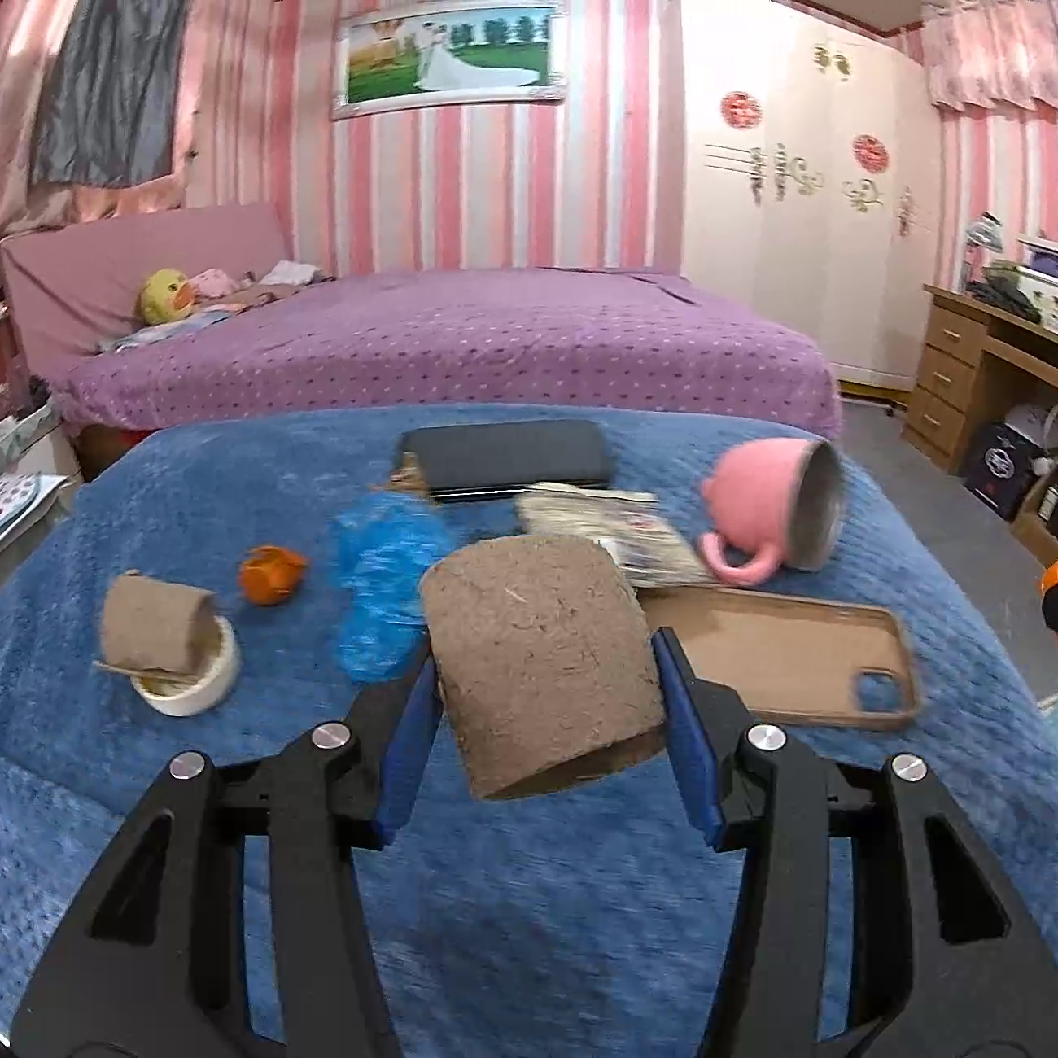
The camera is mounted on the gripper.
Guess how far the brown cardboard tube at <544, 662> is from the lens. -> It's about 10.1 centimetres away.
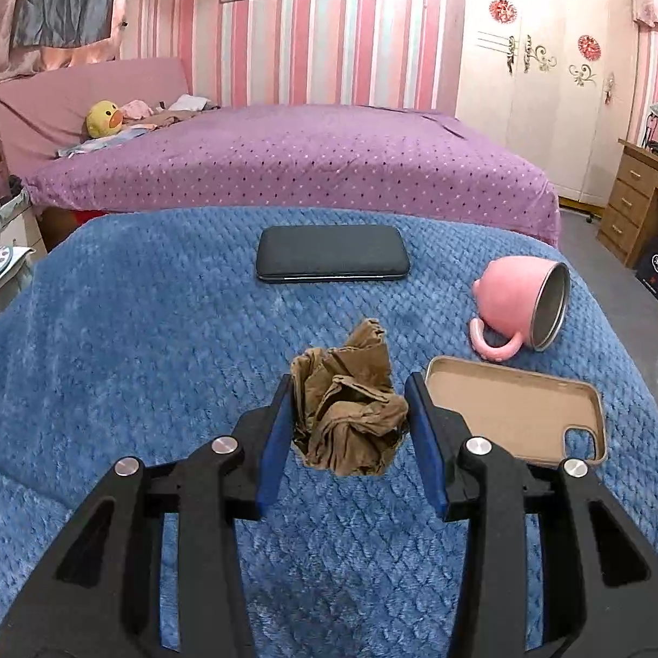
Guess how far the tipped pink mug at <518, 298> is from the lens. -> It's about 23.7 centimetres away.
